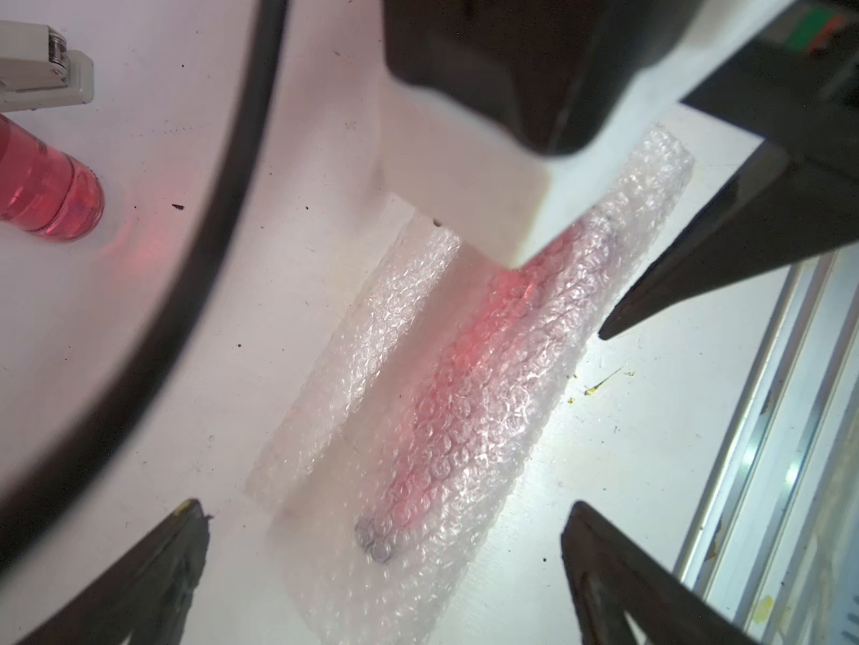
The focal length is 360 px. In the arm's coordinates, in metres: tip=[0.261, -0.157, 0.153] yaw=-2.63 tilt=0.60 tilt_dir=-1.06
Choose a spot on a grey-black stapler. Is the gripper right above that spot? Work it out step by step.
Grey-black stapler: at (19, 62)
Going straight down, the gripper lands at: (378, 429)
Offset right in the picture ≈ -0.224 m
Offset up in the picture ≈ 0.215 m
Picture right, in the arm's axes = (cos(yaw), sin(yaw)) = (cos(-2.63), sin(-2.63)) = (-0.872, -0.490)
Picture up, in the arm's axes = (-sin(yaw), cos(yaw)) = (0.490, -0.872)
Move = offset right * picture right + offset up * picture up = -0.224 * (-0.872, -0.490) + 0.215 * (0.490, -0.872) = (0.301, -0.078) m
Goal = tip + move = (0.261, -0.157) + (0.301, -0.078) = (0.562, -0.235) m
Length of the move = sqrt(0.301^2 + (-0.078)^2) = 0.311 m
Lined up (within 0.02 m)? 0.311 >= 0.02, so no
